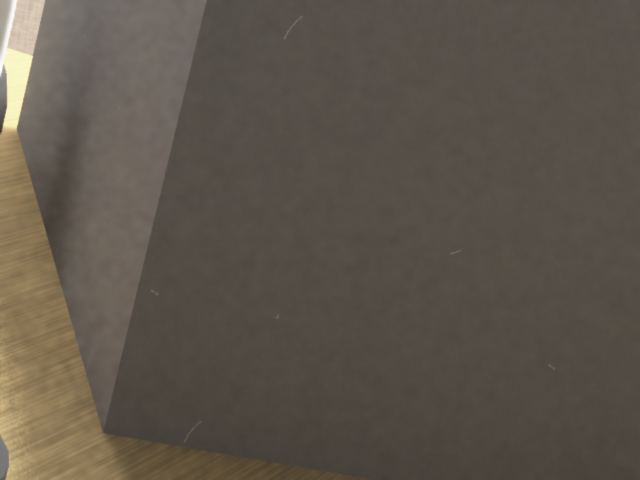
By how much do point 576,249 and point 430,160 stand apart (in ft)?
0.14

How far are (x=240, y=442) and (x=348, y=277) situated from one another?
0.04m

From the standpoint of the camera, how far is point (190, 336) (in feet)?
1.74

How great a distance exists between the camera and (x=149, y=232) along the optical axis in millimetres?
525

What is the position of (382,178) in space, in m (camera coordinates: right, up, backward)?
(0.014, 0.014, -0.530)

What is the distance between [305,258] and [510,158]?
5.1 cm

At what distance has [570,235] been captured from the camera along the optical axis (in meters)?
0.54

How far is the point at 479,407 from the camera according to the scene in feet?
1.80

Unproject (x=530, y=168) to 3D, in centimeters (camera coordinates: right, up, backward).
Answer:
(4.8, 1.6, -53.6)

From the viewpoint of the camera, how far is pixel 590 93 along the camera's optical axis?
53.4cm

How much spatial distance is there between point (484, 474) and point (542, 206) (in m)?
0.07

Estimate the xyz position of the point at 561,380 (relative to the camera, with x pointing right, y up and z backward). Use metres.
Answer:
(0.056, -0.033, -0.552)

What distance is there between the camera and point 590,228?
1.780ft

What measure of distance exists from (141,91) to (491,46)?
94 mm

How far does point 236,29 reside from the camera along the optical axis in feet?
1.69

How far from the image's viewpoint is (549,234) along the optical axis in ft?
1.77

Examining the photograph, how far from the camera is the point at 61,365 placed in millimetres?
574

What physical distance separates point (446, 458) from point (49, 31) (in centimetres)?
28.2
